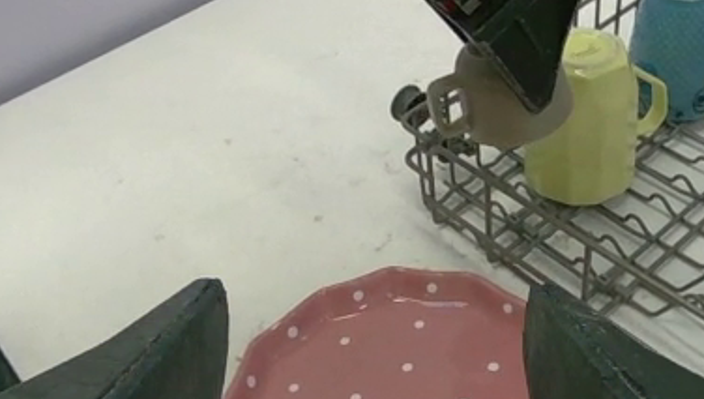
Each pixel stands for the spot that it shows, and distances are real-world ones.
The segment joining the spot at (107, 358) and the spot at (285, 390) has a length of 38.4 cm.
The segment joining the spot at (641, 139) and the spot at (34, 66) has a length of 60.1 cm.
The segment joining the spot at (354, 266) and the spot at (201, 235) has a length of 13.1 cm.
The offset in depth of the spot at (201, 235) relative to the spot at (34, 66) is -20.0 cm.
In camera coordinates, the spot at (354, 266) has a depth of 60.1 cm.
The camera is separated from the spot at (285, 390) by 47.6 cm.
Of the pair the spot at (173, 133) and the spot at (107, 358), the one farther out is the spot at (173, 133).
